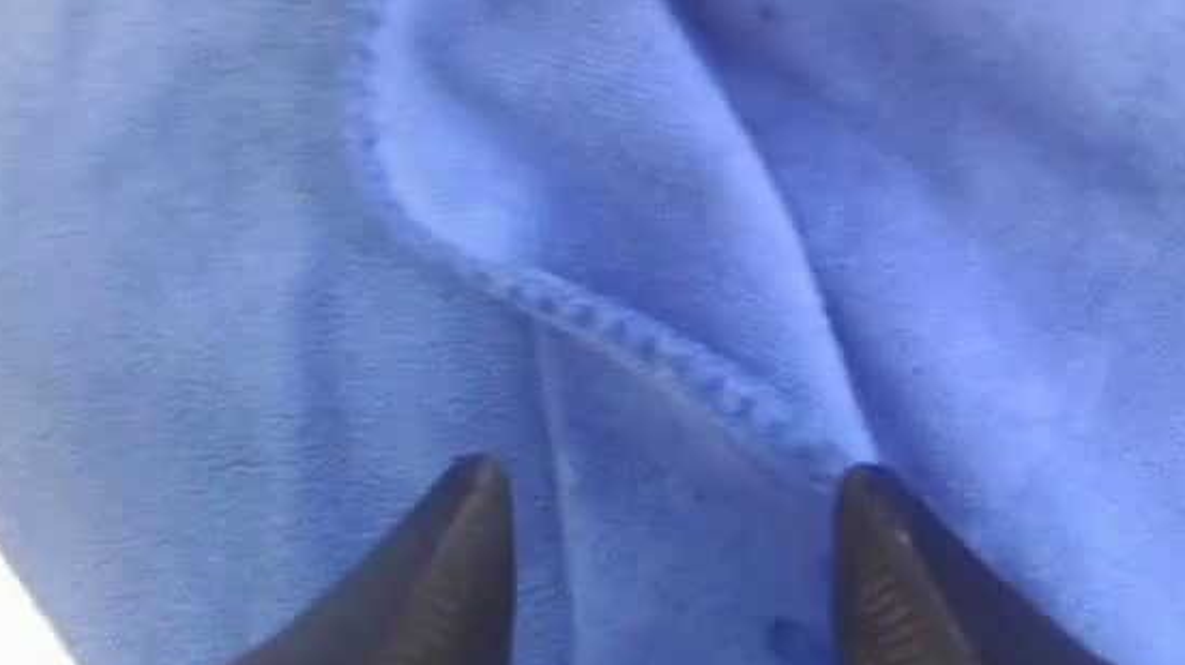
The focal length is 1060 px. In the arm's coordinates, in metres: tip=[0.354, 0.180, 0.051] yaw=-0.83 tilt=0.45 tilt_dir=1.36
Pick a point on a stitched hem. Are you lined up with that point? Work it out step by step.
Stitched hem: at (630, 337)
Spot straight below the gripper: (715, 494)
Offset right in the image ≈ -0.011 m
Offset up in the image ≈ 0.021 m
Image right, in the arm's axes = (cos(yaw), sin(yaw)) = (cos(-0.83), sin(-0.83)) = (0.675, -0.738)
Image up, in the arm's axes = (-sin(yaw), cos(yaw)) = (0.738, 0.675)
Move = offset right × image right + offset up × image up = -0.011 × (0.675, -0.738) + 0.021 × (0.738, 0.675) = (0.008, 0.022) m
Target = tip + move = (0.354, 0.180) + (0.008, 0.022) = (0.362, 0.202) m
Length of the move = √(0.008² + 0.022²) = 0.023 m
Lined up (within 0.02 m)? 0.023 ≥ 0.02, so no
